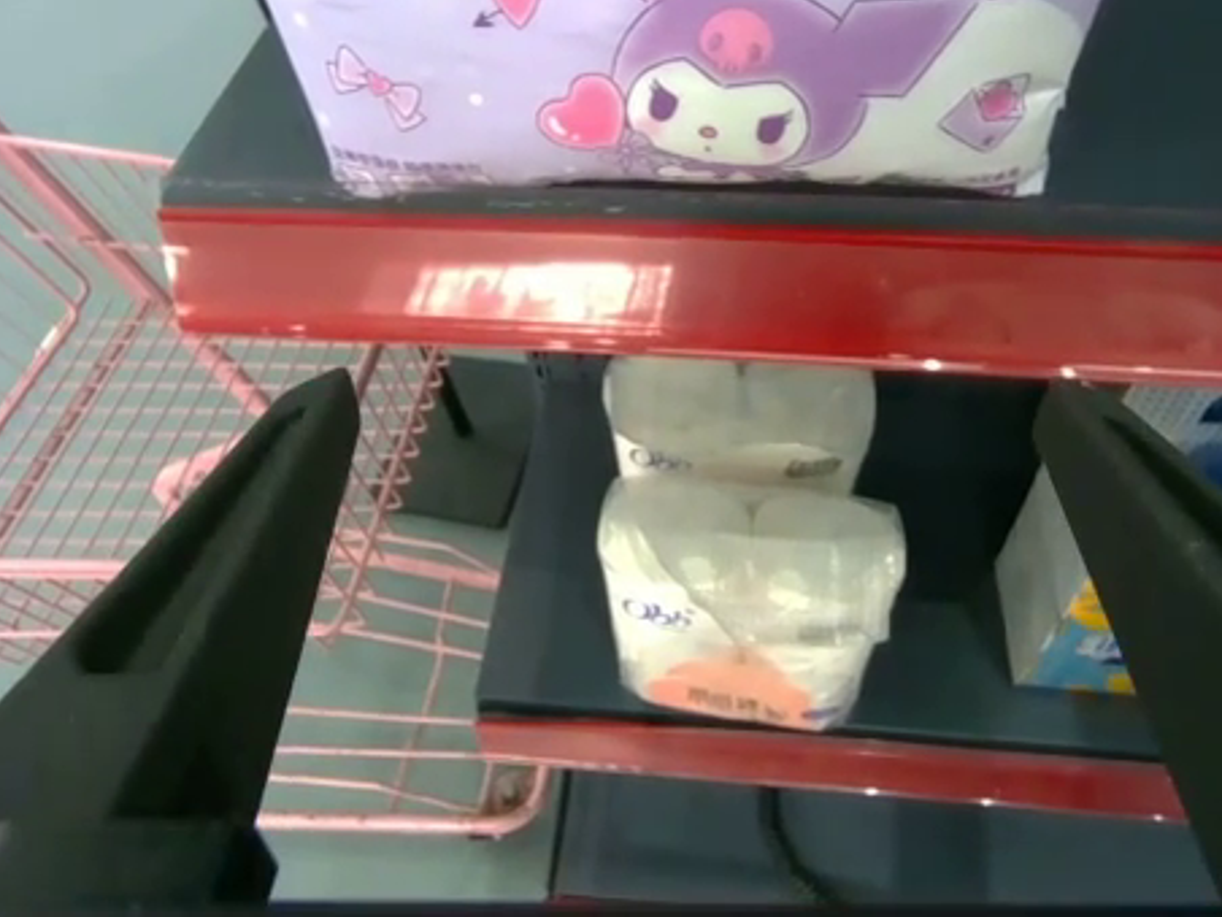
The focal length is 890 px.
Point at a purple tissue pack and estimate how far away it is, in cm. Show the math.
Position in the image: (509, 63)
Endpoints: (296, 70), (1071, 70)
Size in the image = 1071 - 296 = 775 px
Real size ≈ 18.6 cm
Depth = focal length · real size / size in the image = 890 · 18.6 / 775 = 21.4 cm
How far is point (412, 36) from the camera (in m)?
0.201
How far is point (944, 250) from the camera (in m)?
0.238
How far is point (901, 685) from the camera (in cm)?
59.1
